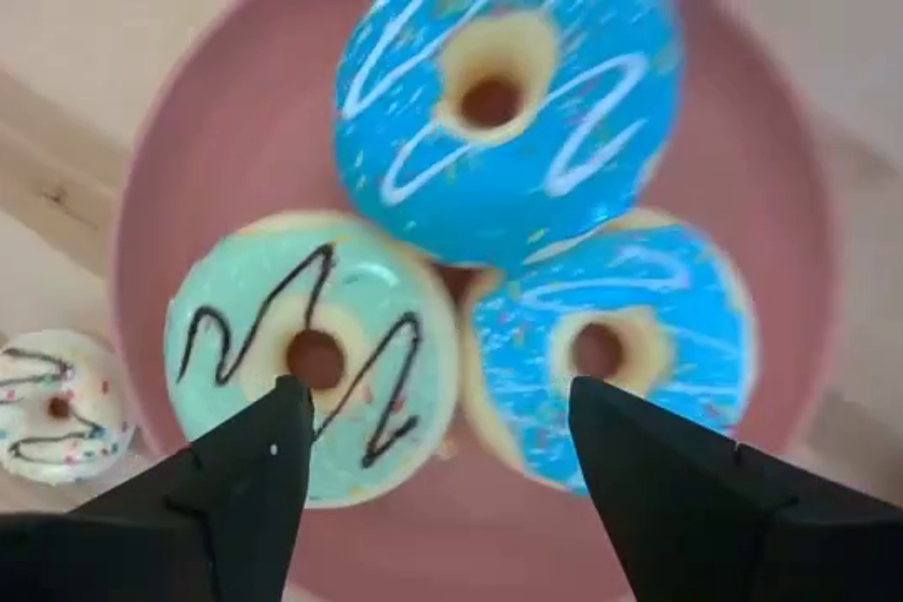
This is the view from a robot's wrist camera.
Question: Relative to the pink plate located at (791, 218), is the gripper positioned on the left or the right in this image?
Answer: left

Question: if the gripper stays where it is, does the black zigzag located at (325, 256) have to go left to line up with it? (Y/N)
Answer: N

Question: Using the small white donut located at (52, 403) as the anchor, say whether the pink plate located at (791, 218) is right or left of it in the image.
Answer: right

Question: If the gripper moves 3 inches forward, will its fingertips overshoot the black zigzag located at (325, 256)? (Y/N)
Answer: Y

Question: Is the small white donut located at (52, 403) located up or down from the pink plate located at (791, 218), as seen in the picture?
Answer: down

